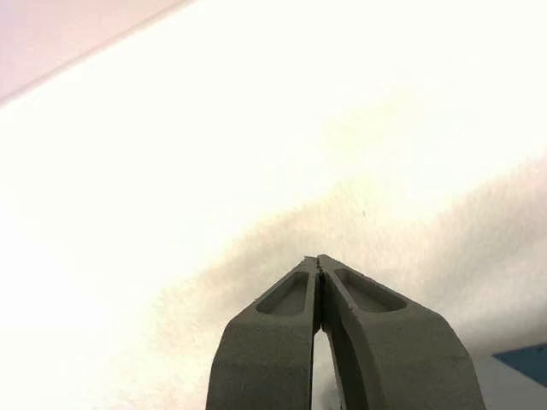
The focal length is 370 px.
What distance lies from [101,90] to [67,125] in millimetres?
33

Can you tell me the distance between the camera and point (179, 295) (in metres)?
0.244

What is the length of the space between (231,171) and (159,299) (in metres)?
0.096

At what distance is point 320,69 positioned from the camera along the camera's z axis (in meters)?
0.253

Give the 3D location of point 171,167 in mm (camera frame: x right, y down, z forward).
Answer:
(-69, -25, 254)

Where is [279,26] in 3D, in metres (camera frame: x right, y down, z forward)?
(0.005, -0.126, 0.259)

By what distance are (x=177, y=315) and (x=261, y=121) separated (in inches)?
5.52

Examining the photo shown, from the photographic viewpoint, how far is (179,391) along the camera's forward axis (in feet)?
0.782

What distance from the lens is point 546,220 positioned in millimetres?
230

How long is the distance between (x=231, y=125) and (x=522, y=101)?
0.650ft

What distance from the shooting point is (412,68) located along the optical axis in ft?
0.814

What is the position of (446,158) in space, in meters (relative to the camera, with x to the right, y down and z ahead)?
(0.115, -0.031, 0.240)

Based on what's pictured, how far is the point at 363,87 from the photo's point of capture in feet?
0.818

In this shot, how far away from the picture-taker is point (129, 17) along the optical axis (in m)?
0.255

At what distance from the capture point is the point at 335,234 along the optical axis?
24.0 cm

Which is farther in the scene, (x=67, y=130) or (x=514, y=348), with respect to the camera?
(x=67, y=130)

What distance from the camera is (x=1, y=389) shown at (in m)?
0.247

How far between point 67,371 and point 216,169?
16.4cm
